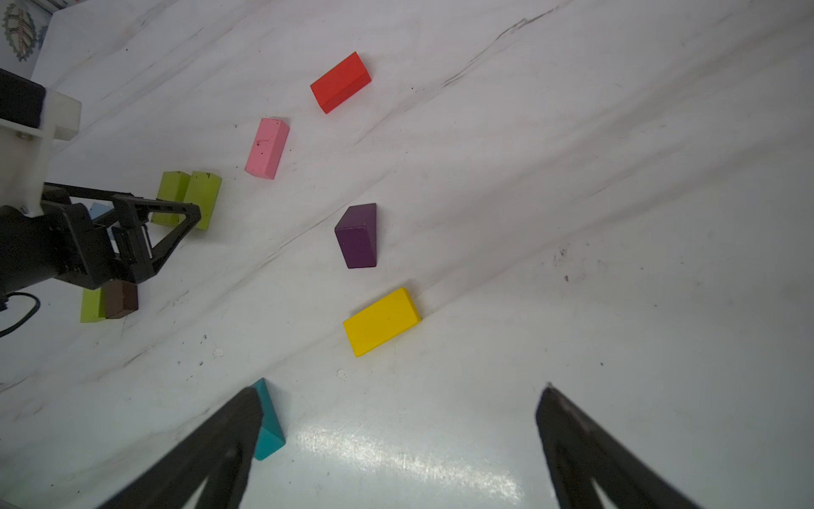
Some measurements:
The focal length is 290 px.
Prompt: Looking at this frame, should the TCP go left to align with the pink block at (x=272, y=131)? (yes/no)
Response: Yes.

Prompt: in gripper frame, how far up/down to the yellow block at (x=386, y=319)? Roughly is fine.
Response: Down: 3 in.

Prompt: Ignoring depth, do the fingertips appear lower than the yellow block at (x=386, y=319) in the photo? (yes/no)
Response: Yes.

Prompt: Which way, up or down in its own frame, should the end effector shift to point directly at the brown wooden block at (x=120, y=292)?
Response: Down.

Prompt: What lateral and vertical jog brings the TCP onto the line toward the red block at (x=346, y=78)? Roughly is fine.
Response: Left: 2 in; up: 4 in.

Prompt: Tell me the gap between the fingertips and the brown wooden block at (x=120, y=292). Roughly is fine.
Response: Approximately 15 in.

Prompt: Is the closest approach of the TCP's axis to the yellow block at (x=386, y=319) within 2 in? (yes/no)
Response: No.

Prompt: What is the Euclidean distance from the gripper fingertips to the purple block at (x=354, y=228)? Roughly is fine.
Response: Approximately 6 in.

